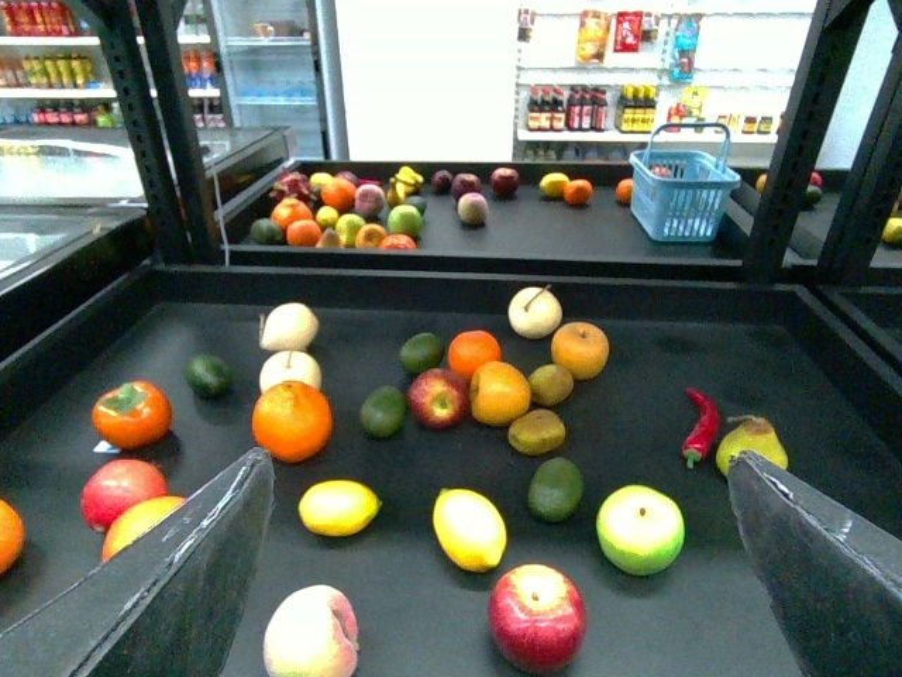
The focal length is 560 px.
Q: is the avocado thinner than 0.03 m across
A: no
Q: is the red apple thinner than 0.04 m across
A: no
Q: is the lemon thinner than 0.03 m across
A: no
